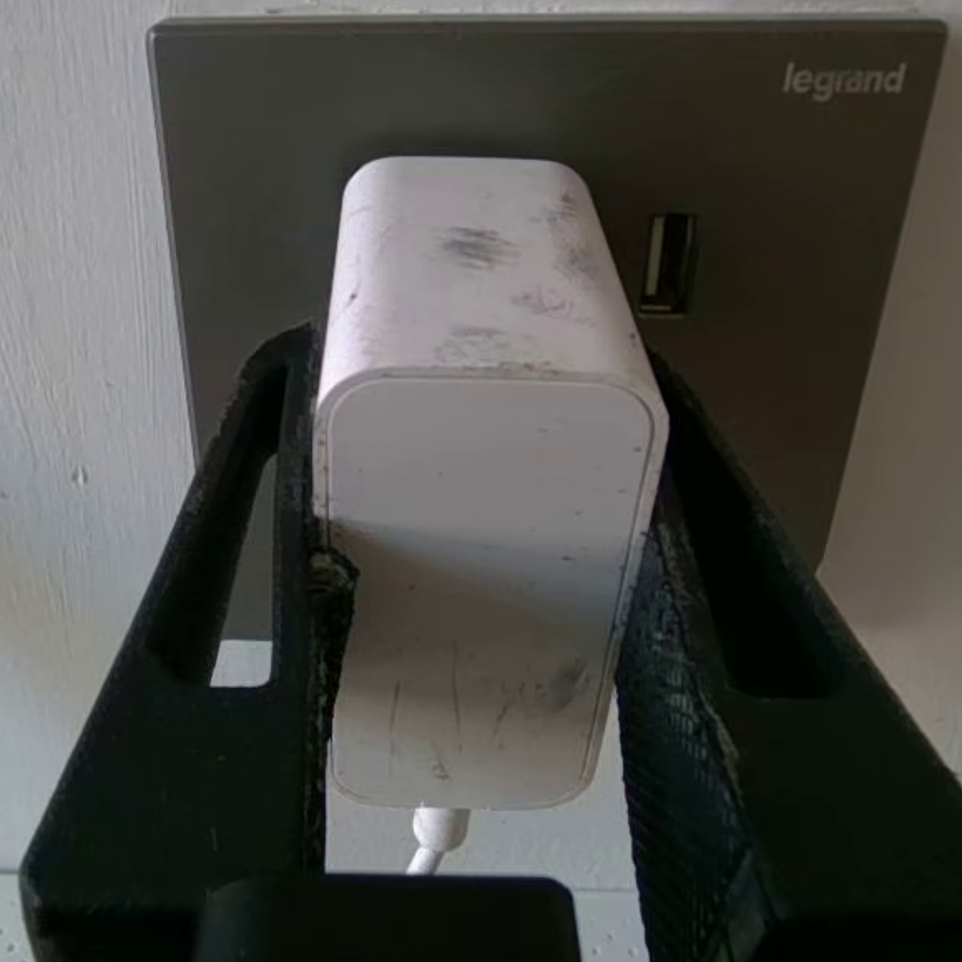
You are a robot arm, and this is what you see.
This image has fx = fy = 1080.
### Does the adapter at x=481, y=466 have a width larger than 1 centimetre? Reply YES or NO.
YES

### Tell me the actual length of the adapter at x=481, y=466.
From one end to the other, the adapter at x=481, y=466 is roughly 6.6 centimetres.

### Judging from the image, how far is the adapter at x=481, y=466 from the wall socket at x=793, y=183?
The adapter at x=481, y=466 and the wall socket at x=793, y=183 sit about 5.3 centimetres from each other.

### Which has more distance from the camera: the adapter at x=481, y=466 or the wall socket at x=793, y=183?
Checking the wall socket at x=793, y=183 against the adapter at x=481, y=466, the farther from the camera turns out to be the wall socket.

